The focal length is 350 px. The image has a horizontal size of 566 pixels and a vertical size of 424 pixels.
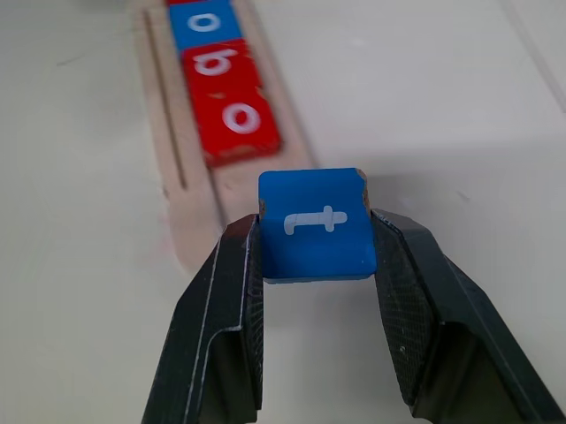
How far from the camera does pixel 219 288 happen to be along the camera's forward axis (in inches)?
2.62

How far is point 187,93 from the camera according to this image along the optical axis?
0.160 m

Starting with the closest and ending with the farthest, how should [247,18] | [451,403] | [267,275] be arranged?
[451,403], [267,275], [247,18]

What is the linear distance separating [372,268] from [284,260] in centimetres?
2.3

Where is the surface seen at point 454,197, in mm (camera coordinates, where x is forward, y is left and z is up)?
(147, -74, 6)

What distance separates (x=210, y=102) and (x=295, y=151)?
4.3 cm

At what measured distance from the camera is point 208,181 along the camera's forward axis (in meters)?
0.147

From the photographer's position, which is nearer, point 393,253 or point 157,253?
point 393,253

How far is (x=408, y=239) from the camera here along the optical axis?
73 mm

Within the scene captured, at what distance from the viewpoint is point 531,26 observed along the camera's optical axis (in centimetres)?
18.9

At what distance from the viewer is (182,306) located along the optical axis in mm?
64

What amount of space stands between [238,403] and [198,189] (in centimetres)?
9.5

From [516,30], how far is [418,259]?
7.51 inches

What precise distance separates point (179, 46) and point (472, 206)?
0.493 feet

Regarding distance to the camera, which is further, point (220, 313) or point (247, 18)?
point (247, 18)

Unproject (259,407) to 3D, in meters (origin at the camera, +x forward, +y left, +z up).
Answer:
(0.073, 0.004, -0.042)

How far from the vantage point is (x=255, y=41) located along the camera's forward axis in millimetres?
176

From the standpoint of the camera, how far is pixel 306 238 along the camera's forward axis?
0.095 m

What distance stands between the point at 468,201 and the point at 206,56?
0.133m

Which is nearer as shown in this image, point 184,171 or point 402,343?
point 402,343

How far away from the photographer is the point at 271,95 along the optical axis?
164mm

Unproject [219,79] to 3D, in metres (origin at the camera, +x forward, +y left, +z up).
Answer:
(0.155, 0.026, 0.059)

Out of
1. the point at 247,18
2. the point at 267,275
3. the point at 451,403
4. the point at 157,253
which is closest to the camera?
the point at 451,403
